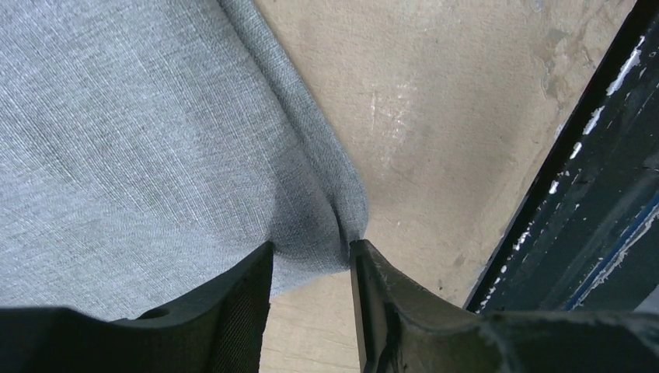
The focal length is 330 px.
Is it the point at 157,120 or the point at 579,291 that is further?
the point at 579,291

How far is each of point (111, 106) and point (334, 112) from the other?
0.273ft

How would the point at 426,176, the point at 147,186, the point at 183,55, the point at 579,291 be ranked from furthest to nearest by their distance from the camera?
1. the point at 579,291
2. the point at 426,176
3. the point at 147,186
4. the point at 183,55

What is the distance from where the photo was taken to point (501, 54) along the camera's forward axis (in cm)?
13.2

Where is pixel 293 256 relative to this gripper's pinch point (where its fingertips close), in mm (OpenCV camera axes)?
(-12, 7, 11)

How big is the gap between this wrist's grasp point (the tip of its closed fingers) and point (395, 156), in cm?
5.4

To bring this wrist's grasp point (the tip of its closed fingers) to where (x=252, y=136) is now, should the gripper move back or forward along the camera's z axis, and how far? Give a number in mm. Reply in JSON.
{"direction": "back", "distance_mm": 21}

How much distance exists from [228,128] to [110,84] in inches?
1.67

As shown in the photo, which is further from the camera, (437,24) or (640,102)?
(640,102)

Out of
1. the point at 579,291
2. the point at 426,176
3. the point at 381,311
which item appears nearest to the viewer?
the point at 381,311

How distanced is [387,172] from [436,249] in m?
0.061

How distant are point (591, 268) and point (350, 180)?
0.543ft

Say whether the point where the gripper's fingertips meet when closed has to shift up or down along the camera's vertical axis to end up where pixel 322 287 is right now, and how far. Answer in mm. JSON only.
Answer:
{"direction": "down", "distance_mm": 32}

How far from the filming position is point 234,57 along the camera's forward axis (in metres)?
0.114

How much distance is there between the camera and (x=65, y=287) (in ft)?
0.565

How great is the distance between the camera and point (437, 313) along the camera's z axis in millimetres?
73

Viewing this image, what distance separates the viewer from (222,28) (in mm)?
110

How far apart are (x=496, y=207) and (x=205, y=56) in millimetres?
153

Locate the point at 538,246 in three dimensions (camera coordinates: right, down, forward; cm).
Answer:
(11.6, 3.2, 18.9)

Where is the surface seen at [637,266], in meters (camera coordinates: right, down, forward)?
(0.184, 0.047, 0.201)

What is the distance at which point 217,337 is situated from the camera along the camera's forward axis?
0.231 ft

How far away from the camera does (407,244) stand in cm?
18.2

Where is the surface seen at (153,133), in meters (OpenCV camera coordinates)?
(-0.069, -0.021, 0.126)

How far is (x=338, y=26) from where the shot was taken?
12.1cm

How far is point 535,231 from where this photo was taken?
0.600 ft

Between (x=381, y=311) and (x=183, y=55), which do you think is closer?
(x=381, y=311)

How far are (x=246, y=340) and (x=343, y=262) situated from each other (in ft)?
0.256
